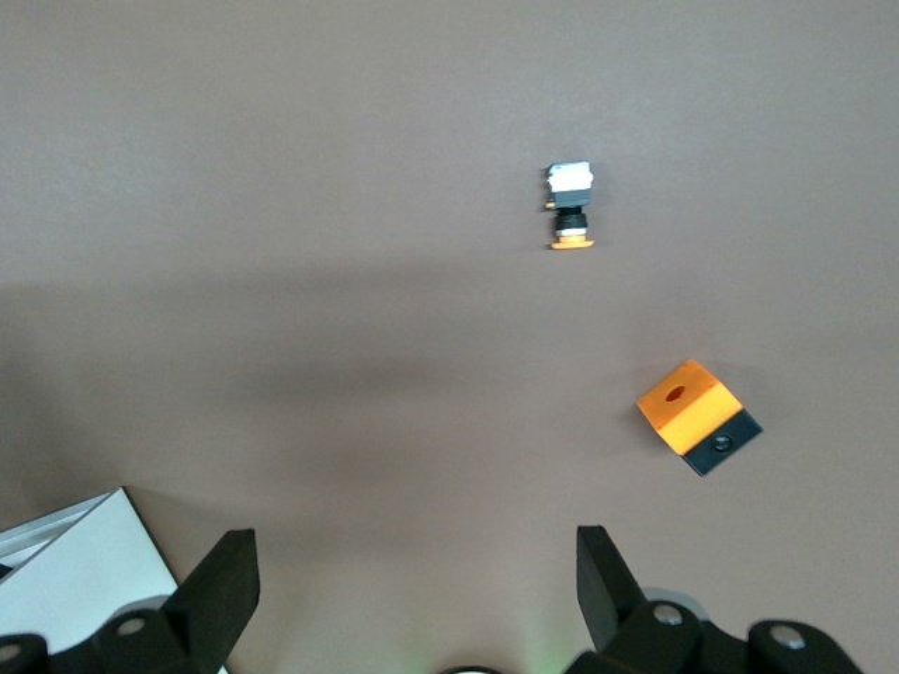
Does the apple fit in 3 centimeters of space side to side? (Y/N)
no apple in view
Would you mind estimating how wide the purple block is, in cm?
no purple block visible
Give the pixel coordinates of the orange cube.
697,413
